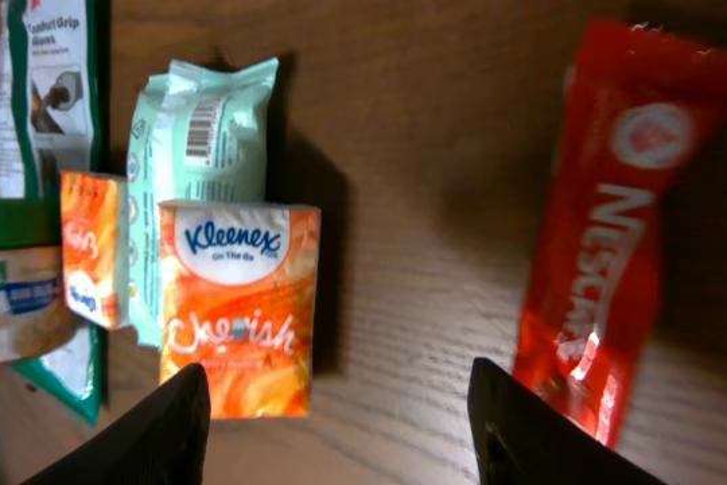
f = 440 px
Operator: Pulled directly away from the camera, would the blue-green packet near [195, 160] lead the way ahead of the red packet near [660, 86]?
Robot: Yes
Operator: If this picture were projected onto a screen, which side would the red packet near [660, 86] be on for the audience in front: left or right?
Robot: Right
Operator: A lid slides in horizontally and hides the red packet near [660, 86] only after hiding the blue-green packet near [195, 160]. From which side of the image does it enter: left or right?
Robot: Left
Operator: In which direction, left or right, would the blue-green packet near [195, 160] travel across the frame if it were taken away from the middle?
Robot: Left
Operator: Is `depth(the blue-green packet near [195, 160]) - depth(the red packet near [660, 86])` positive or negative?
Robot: Positive
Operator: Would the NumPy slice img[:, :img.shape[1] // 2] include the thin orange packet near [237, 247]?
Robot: Yes
